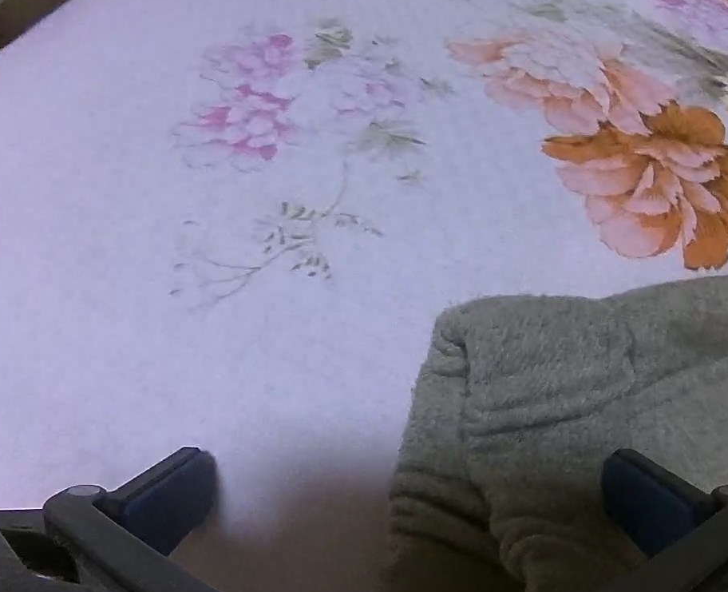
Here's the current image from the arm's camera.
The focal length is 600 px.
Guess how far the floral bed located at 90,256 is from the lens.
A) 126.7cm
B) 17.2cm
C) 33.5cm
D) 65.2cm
B
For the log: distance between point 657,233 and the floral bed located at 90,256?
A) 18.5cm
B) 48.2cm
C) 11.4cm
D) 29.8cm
A
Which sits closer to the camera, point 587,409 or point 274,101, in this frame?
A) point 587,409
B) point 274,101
A
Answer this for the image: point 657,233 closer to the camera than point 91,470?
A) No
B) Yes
A
